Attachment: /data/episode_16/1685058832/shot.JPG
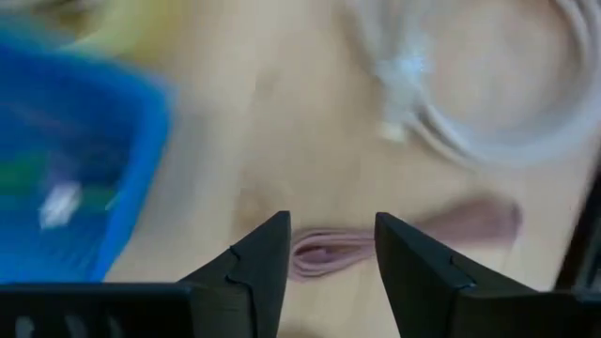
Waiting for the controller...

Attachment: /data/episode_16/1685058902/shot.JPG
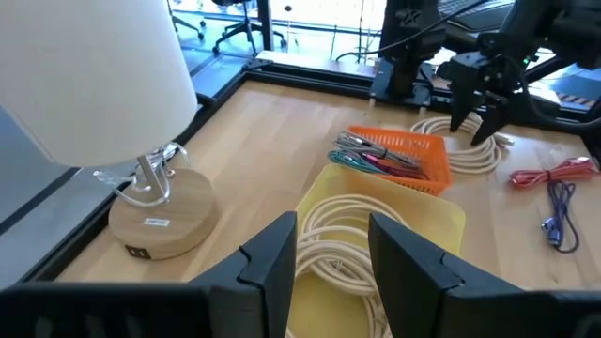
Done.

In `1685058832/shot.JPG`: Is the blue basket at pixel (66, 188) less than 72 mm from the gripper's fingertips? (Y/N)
N.
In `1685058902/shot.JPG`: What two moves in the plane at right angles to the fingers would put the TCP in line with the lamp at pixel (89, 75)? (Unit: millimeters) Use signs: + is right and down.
-170, -46
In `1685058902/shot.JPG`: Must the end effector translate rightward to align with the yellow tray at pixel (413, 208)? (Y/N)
Y.
